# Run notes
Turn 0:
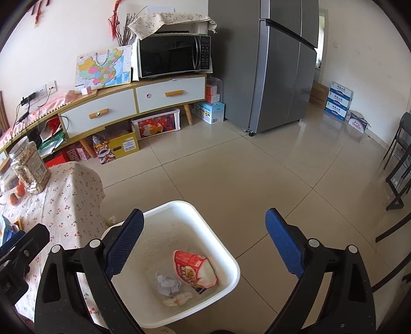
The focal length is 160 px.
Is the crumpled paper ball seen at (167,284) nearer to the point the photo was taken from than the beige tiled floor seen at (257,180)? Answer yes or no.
yes
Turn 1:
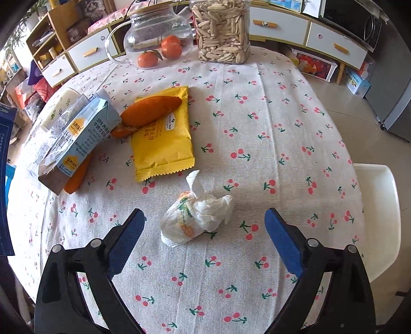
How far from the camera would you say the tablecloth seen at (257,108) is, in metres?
approximately 0.177 m
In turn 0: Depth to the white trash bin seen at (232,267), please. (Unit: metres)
approximately 0.235 m
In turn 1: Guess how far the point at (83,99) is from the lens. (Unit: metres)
approximately 0.156 m
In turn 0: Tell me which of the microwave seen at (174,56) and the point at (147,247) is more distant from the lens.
the microwave seen at (174,56)
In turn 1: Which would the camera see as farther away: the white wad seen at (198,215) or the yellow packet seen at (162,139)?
the yellow packet
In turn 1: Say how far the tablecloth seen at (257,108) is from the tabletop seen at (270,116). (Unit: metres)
approximately 0.019 m
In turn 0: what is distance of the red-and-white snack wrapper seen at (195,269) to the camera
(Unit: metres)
approximately 0.335 m
